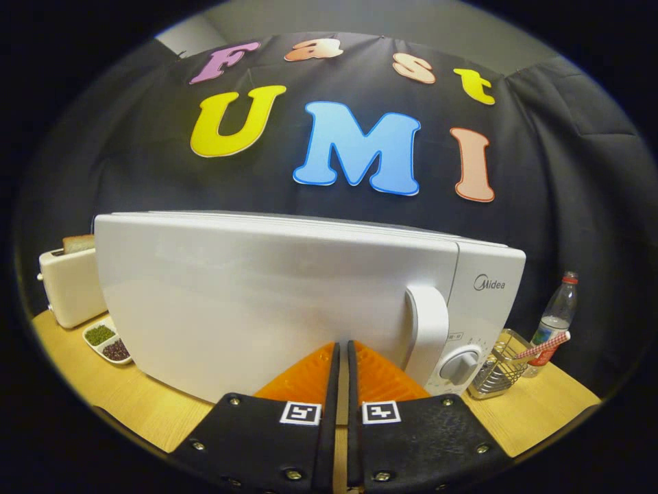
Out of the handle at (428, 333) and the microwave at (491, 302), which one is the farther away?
the microwave
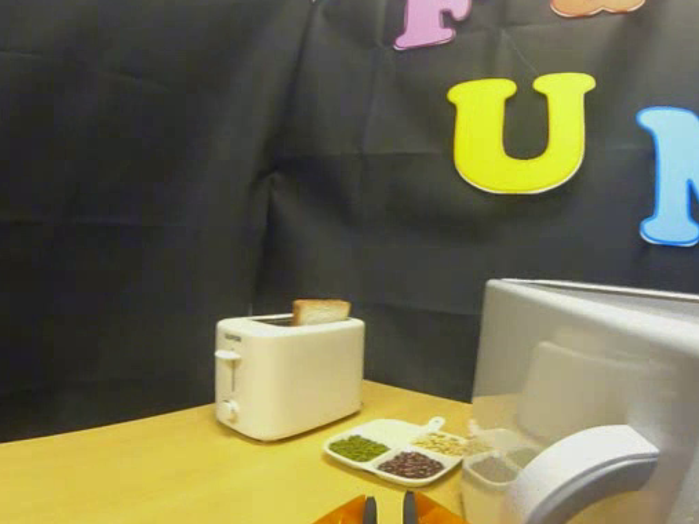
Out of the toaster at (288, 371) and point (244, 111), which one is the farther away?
point (244, 111)
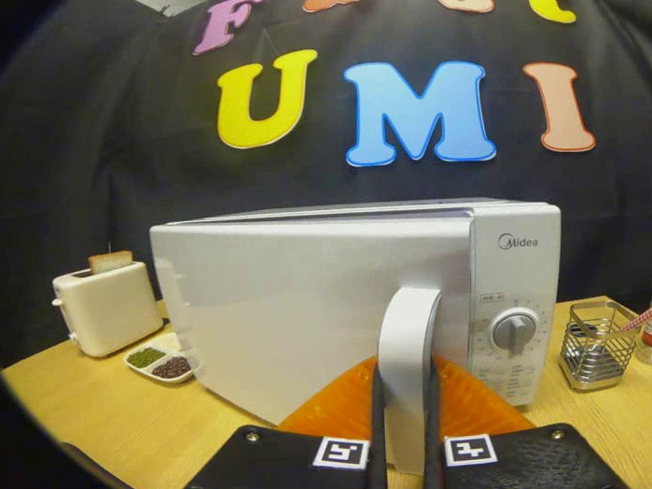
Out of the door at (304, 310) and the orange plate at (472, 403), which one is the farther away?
the door
